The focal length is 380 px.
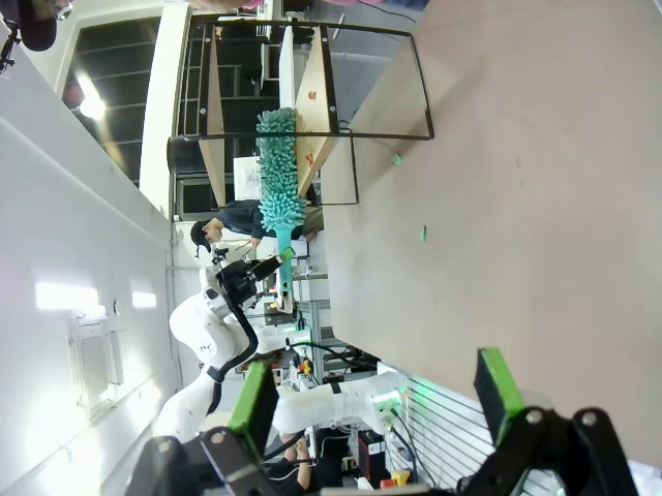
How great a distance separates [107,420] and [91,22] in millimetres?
6224

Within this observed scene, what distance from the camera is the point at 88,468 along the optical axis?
7.355 feet

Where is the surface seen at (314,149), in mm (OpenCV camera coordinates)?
(-16, -179, 595)

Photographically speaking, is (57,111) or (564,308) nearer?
(564,308)

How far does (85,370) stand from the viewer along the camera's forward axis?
2.61 meters

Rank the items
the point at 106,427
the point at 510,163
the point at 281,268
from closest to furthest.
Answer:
the point at 510,163, the point at 281,268, the point at 106,427

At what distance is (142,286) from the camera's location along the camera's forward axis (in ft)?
13.91

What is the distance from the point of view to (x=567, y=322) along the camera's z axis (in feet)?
1.02

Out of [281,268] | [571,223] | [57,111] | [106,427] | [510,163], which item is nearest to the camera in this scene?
[571,223]

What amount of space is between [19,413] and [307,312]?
205.2 centimetres

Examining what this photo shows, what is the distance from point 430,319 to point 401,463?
648 mm

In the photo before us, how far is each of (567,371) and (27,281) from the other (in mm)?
2735

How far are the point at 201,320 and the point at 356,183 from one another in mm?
497

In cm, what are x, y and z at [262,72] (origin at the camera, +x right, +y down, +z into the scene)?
(-91.2, -271.8, 498.7)

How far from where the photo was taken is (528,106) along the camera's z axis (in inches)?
13.37

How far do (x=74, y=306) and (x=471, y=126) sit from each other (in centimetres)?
314.3

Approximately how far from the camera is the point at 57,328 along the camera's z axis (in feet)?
7.48

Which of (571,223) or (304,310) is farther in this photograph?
(304,310)

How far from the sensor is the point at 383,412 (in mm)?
989

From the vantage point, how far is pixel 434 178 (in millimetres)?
555

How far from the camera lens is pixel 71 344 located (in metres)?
2.46

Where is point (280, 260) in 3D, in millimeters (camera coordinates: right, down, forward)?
(-92, 3, 787)

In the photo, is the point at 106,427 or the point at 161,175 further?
the point at 161,175
